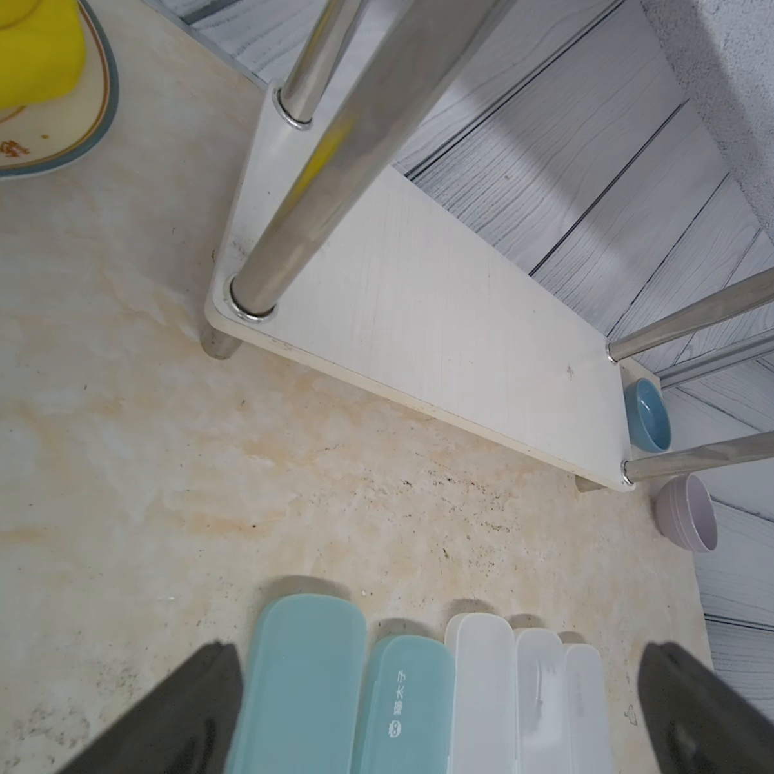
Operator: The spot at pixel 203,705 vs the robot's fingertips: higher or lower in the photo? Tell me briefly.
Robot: In the photo, the spot at pixel 203,705 appears lower than the robot's fingertips.
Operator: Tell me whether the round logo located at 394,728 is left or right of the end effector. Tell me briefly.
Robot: Confirmed: left.
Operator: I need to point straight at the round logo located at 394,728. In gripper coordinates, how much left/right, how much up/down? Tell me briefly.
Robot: It's 2.3cm to the left and 22.6cm down.
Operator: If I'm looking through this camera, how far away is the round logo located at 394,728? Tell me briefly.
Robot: The camera is 29.5cm from the round logo located at 394,728.
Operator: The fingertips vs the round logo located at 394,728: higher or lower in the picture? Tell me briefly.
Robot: The fingertips are higher in the picture.
